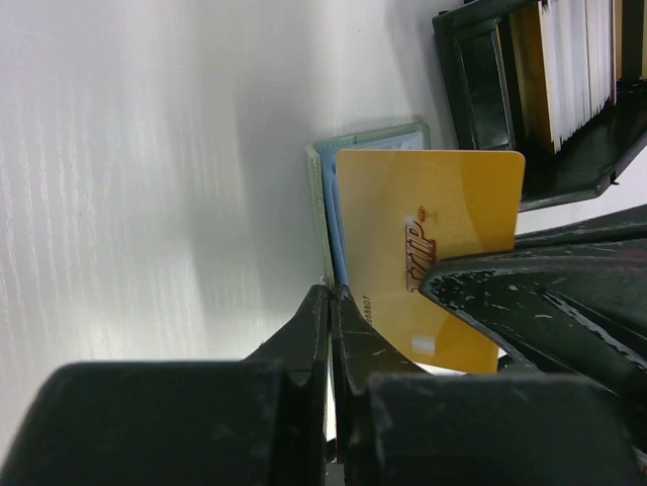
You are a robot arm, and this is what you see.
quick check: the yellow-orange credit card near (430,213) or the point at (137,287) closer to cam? The yellow-orange credit card near (430,213) is closer.
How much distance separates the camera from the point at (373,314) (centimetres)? It's about 14.8 centimetres away.
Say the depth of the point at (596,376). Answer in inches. Roughly 4.6 inches from the viewpoint.
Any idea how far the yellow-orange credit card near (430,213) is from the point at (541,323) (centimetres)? Best guess: 4.7 centimetres.
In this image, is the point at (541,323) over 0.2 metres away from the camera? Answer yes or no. No
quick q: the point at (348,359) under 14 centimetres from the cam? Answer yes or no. Yes
